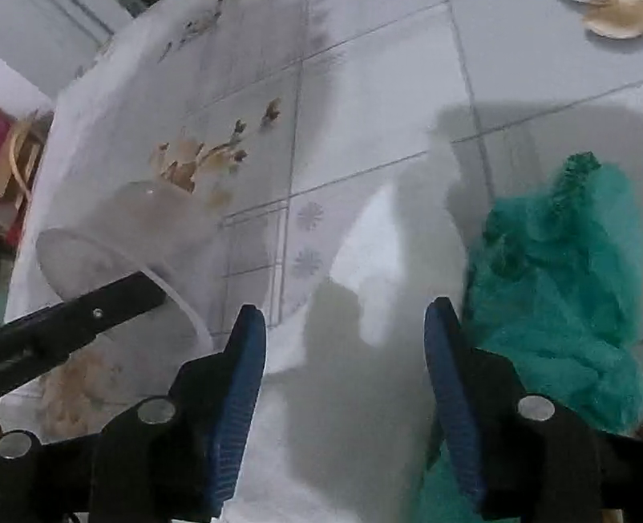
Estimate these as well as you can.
In terms of depth, which comes first from the camera: the crumpled green plastic bag seen at (563, 300) or the surface at (153, 326)? the crumpled green plastic bag seen at (563, 300)
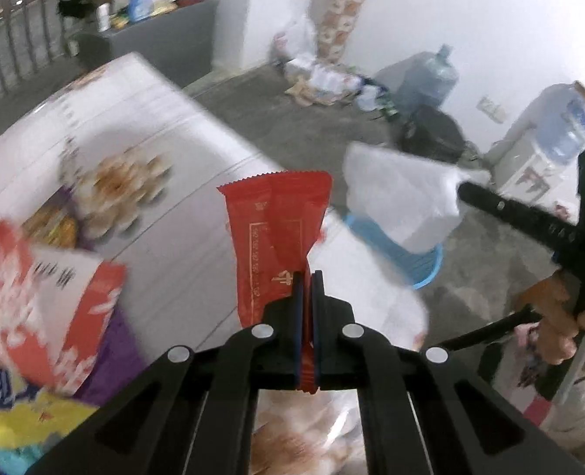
In terms of depth, which comes first from the camera: the white patterned table seen at (167, 128) or the red snack wrapper seen at (273, 233)? the red snack wrapper
